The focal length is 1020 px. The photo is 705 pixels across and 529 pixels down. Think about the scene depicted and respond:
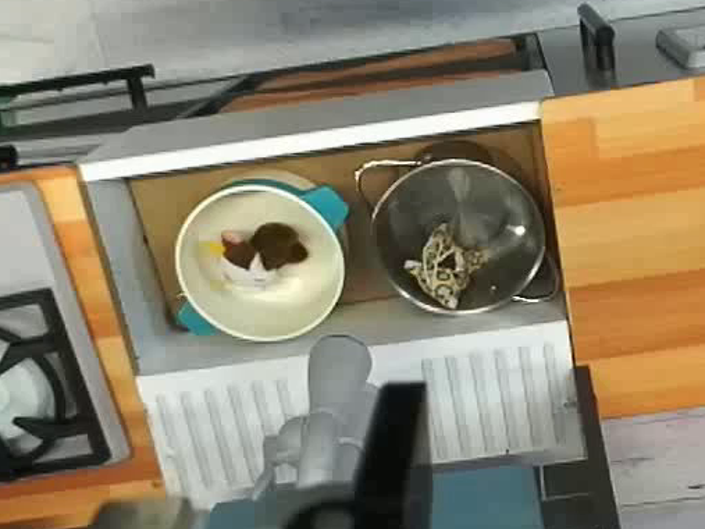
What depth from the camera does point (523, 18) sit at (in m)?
1.235

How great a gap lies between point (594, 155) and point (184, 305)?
1.131 ft

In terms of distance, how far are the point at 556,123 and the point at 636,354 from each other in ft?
0.585

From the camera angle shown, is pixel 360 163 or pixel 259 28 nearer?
pixel 360 163

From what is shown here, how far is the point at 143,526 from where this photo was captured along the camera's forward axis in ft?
0.372

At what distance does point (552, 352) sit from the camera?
72.2 centimetres

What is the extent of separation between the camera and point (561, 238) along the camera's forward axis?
695mm

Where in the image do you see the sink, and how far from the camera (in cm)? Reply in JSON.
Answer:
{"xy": [323, 130], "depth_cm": 74.2}

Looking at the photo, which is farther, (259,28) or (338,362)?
(259,28)

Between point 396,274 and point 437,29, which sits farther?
point 437,29

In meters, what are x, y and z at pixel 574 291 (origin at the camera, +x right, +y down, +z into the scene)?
(0.156, 0.019, 0.706)

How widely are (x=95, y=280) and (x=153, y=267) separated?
0.058 m

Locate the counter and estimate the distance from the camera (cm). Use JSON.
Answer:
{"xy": [682, 283], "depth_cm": 69.2}

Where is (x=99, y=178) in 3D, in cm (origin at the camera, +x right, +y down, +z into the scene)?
(-17.2, -5.9, 76.1)

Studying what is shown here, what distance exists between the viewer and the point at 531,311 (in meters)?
0.738

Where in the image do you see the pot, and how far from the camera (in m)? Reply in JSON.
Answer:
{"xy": [287, 315], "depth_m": 0.807}

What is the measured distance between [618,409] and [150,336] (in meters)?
0.356

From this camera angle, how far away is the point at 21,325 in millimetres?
782

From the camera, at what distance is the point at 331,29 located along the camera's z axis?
128.1 cm

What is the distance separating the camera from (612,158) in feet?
2.205
